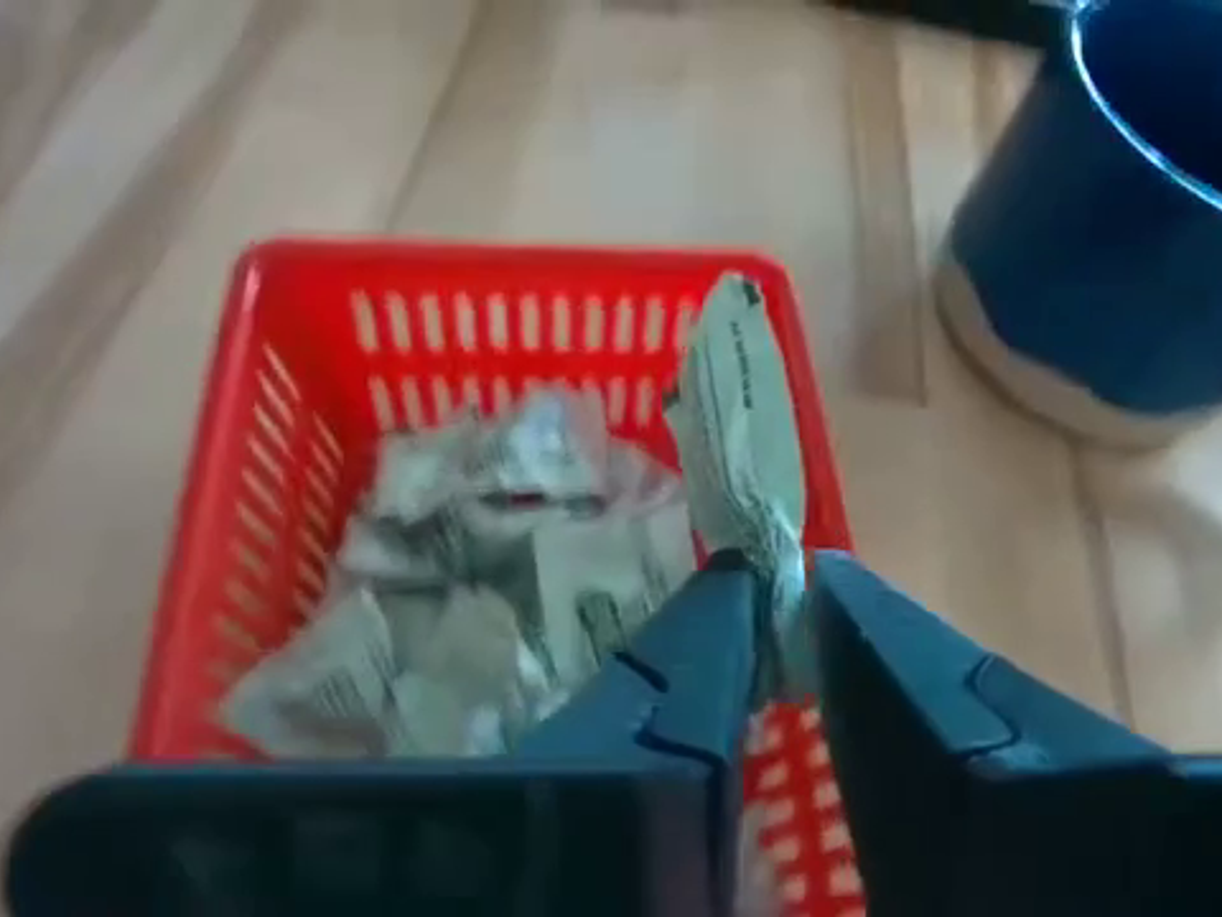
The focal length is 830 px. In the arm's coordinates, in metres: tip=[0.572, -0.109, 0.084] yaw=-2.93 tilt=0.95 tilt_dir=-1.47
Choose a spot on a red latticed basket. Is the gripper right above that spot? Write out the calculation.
Red latticed basket: at (380, 332)
Where the gripper would land: (704, 760)
Error right in the image ≈ -0.078 m
Error up in the image ≈ 0.077 m
Image right, in the arm's axes = (cos(yaw), sin(yaw)) = (cos(-2.93), sin(-2.93)) = (-0.978, -0.210)
Image up, in the arm's axes = (-sin(yaw), cos(yaw)) = (0.210, -0.978)
Move = error right × image right + error up × image up = -0.078 × (-0.978, -0.210) + 0.077 × (0.210, -0.978) = (0.092, -0.059) m
Goal = tip + move = (0.572, -0.109) + (0.092, -0.059) = (0.664, -0.168) m
Distance to move = √(0.092² + (-0.059)²) = 0.109 m
Lined up (within 0.02 m)? 0.109 ≥ 0.02, so no
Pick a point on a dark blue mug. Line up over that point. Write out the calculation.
Dark blue mug: at (1207, 212)
Where the gripper would land: (704, 760)
Error right in the image ≈ 0.098 m
Error up in the image ≈ 0.100 m
Image right, in the arm's axes = (cos(yaw), sin(yaw)) = (cos(-2.93), sin(-2.93)) = (-0.978, -0.210)
Image up, in the arm's axes = (-sin(yaw), cos(yaw)) = (0.210, -0.978)
Move = error right × image right + error up × image up = 0.098 × (-0.978, -0.210) + 0.100 × (0.210, -0.978) = (-0.075, -0.118) m
Goal = tip + move = (0.572, -0.109) + (-0.075, -0.118) = (0.497, -0.227) m
Distance to move = √((-0.075)² + (-0.118)²) = 0.140 m
Already lined up (within 0.02 m)? 0.140 ≥ 0.02, so no
